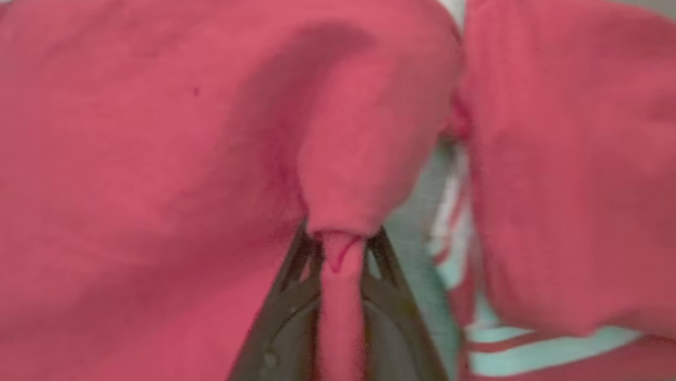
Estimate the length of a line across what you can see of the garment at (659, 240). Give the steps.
Actual size: about 15.6 cm
Edge pixels: (637, 8), (672, 377)
Apparent size = sqrt((672 - 637)^2 + (377 - 8)^2) = 371 px
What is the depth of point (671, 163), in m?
0.172
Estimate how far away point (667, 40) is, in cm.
20.2
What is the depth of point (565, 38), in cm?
19.2
